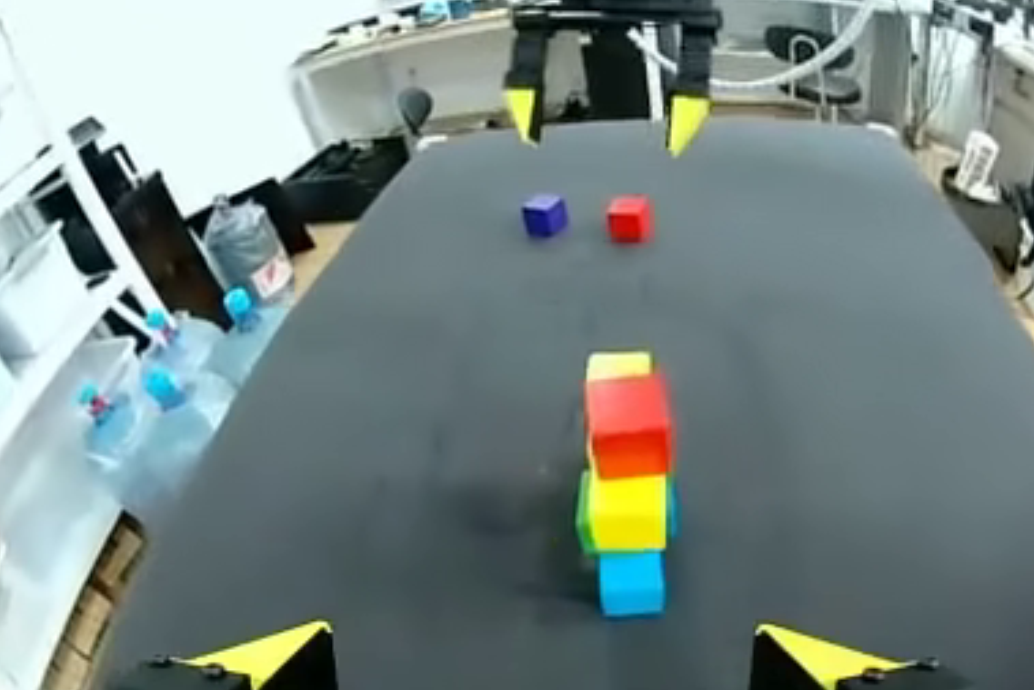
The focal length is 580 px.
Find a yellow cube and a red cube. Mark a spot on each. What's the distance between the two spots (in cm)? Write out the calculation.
Yellow cube: pixel (626, 508), depth ≈ 22.7 cm
Red cube: pixel (631, 405), depth ≈ 21.9 cm
Offset in the image plane ≈ 4.1 cm
Depth offset = 22.7 − 21.9 = 0.8 cm
Total distance = √(offset in the image plane² + depth offset²) = √(4.1² + 0.8²) = 4.2 cm
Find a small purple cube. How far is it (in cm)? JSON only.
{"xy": [547, 214], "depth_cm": 51.7}
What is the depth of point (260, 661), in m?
0.082
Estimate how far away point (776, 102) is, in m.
2.298
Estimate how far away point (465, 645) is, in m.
0.286
